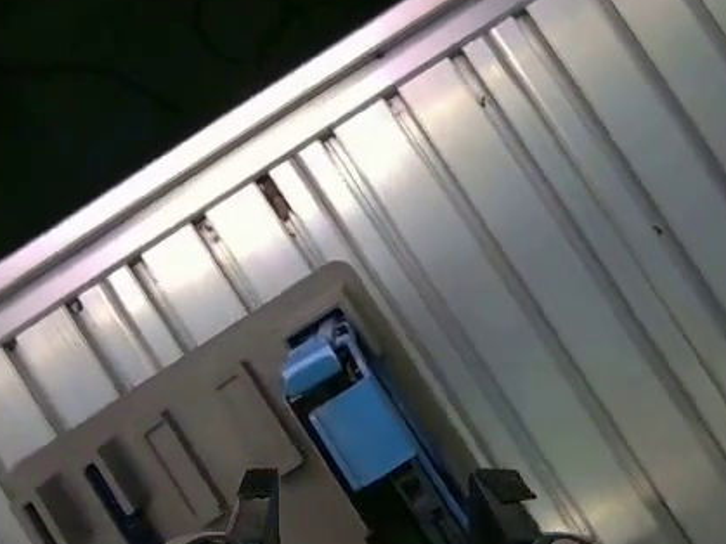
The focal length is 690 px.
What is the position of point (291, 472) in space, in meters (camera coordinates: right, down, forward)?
(-0.036, 0.099, 0.347)

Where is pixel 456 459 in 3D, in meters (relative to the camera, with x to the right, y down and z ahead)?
(0.047, 0.095, 0.357)

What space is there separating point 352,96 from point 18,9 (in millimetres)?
1076

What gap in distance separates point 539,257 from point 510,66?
0.101m

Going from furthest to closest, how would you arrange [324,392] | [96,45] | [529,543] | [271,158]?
[96,45] > [271,158] > [324,392] > [529,543]

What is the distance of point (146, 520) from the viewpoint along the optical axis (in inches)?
13.58

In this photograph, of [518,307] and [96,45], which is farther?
[96,45]

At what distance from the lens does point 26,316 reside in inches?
13.99

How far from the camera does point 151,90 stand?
1.167m

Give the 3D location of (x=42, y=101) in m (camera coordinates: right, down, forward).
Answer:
(-0.565, -0.300, 1.168)

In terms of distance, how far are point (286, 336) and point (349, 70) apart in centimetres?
14.5

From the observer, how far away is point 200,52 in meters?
1.167

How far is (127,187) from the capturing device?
0.354 m

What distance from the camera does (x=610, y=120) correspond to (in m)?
0.360

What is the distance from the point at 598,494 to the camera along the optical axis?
36.2cm

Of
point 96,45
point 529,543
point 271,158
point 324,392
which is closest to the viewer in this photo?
point 529,543

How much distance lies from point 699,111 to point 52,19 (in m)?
1.140

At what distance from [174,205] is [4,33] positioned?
1045mm

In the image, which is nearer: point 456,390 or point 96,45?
point 456,390

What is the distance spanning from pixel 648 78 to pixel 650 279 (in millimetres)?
105

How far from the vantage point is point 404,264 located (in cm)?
36.1

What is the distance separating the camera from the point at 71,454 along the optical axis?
34.9 centimetres
